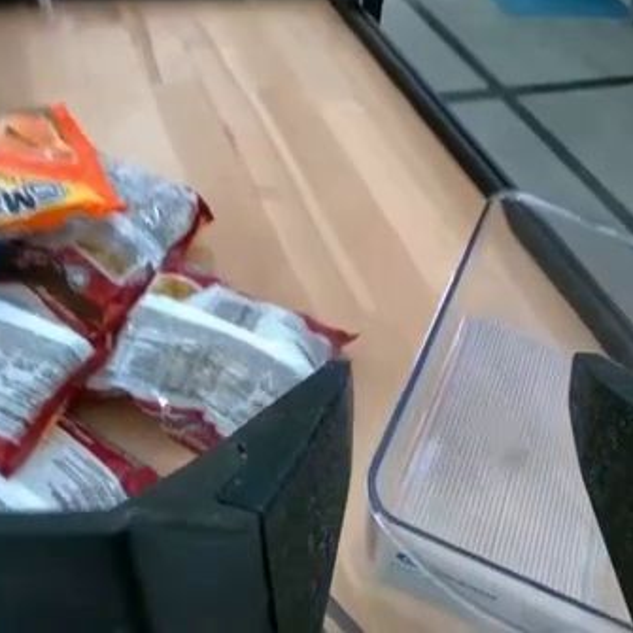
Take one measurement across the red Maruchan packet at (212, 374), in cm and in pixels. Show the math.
Physical size ~ 9.0 cm
Edge pixels: (177, 438), (254, 299)
Size in the image = sqrt((254 - 177)**2 + (438 - 299)**2) = 159 px
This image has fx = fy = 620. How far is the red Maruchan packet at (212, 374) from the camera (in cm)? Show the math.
Distance from the camera = focal length * physical size / size in the image = 620 * 9.0 / 159 = 35.1 cm
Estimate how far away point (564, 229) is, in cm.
40.6
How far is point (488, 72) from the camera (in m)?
2.58
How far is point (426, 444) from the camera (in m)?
0.37
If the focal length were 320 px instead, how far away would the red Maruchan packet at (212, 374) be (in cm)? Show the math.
Distance from the camera = focal length * physical size / size in the image = 320 * 9.0 / 159 = 18.1 cm
